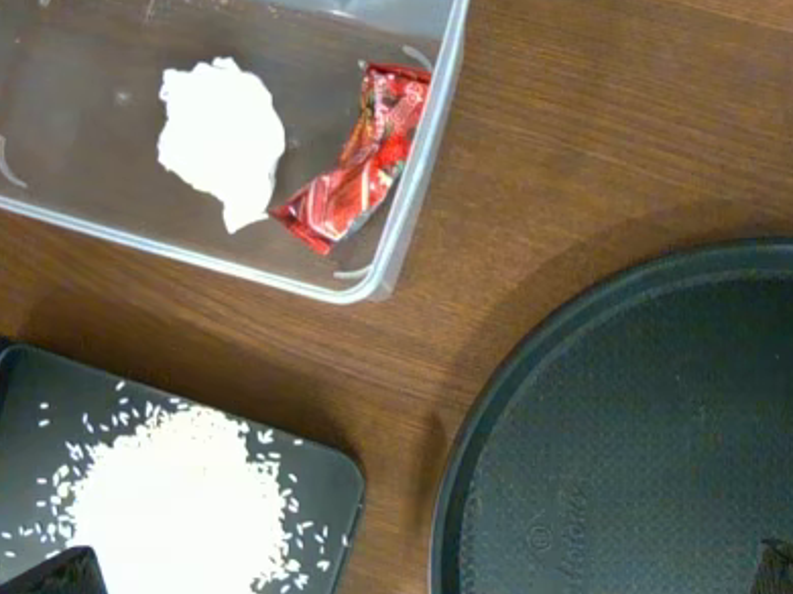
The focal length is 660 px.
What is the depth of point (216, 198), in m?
0.41
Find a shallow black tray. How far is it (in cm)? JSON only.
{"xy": [741, 401], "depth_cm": 36.9}
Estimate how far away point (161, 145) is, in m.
0.39
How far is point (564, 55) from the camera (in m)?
0.40
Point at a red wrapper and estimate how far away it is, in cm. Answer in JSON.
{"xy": [324, 212], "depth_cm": 37.6}
